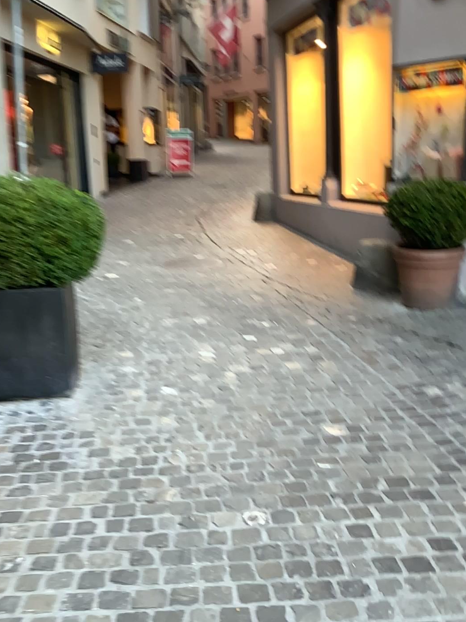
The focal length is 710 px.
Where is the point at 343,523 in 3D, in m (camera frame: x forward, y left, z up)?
(2.51, -0.39, -0.75)

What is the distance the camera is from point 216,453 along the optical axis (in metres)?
3.11

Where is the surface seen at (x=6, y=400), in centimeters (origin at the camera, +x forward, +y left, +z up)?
(369, 118, -46)

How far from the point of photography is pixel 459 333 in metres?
4.63

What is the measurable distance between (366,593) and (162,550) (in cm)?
67

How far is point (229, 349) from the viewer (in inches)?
173

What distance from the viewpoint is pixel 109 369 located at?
4.08m

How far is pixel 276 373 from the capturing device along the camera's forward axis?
402cm

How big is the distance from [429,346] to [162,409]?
1.80m

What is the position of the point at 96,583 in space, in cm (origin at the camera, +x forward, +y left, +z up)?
(218, 42, -83)

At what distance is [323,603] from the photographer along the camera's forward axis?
209 centimetres

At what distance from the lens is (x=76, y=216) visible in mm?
3779

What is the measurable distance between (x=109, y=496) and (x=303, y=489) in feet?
2.45

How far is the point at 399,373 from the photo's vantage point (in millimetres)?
3989

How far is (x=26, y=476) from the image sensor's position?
9.41ft
